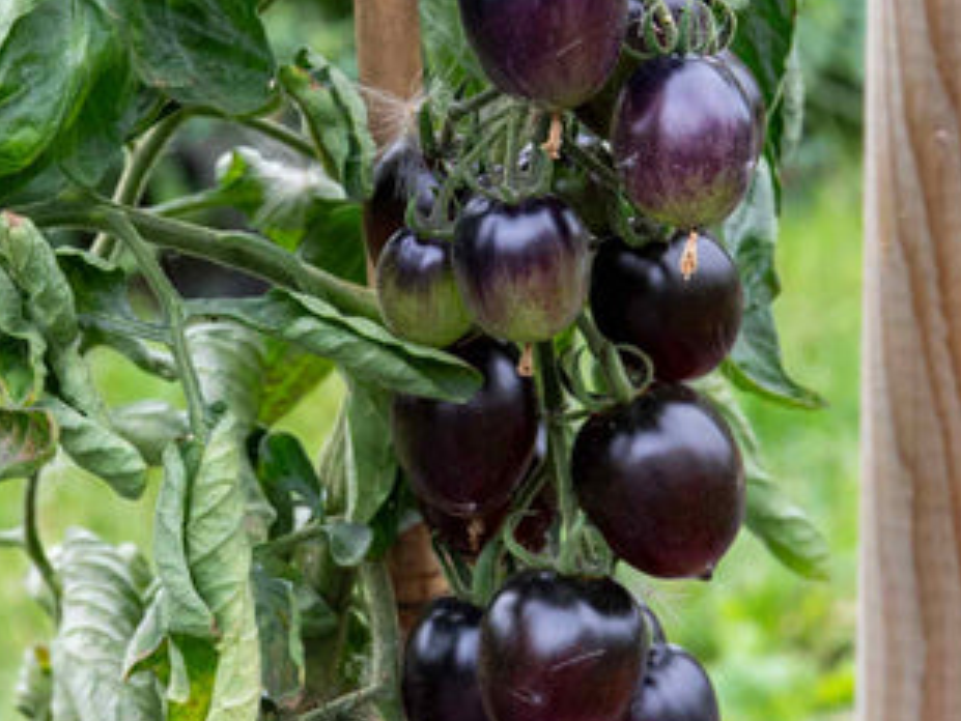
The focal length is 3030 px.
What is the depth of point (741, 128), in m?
0.618
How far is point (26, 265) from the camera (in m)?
0.646
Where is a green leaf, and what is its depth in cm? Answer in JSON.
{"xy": [349, 343], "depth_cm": 66.7}
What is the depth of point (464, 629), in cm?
68.7
